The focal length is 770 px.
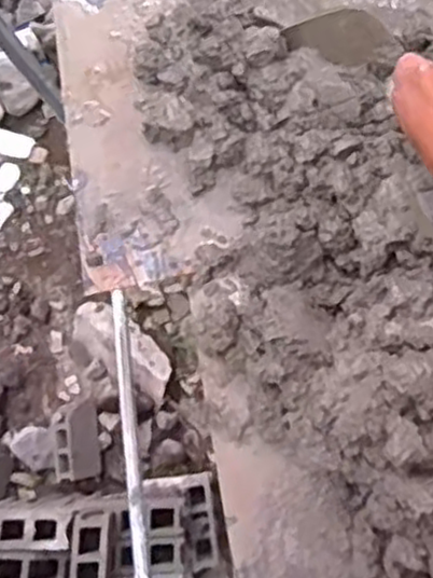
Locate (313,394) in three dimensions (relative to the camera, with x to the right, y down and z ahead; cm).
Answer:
(8.5, 8.9, 68.4)

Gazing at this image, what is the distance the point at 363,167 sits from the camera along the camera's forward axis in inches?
27.27

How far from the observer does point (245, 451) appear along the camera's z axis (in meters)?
0.734

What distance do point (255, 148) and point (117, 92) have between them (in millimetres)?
171

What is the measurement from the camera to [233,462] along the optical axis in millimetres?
739

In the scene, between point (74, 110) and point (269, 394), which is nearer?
point (269, 394)

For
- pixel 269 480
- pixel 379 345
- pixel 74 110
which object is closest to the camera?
pixel 379 345

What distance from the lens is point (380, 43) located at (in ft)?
2.203

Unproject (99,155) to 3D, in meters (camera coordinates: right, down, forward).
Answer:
(-0.121, -0.138, 0.803)

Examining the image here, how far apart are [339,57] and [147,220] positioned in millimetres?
252

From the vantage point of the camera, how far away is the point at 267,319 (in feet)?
2.324

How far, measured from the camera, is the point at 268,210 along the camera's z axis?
2.472 ft

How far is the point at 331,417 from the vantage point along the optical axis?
26.43 inches

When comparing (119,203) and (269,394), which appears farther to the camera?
(119,203)

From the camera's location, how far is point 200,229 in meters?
0.774

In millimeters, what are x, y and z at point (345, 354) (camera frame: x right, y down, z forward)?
(112, 55, 678)

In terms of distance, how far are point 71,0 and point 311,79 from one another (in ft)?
0.999

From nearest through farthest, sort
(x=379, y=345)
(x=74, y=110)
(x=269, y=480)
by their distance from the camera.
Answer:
(x=379, y=345) → (x=269, y=480) → (x=74, y=110)

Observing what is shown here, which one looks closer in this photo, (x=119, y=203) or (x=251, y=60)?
(x=251, y=60)

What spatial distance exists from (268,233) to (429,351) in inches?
6.77

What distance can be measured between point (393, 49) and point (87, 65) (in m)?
0.332

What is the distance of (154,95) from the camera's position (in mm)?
792

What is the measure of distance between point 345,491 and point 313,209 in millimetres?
251
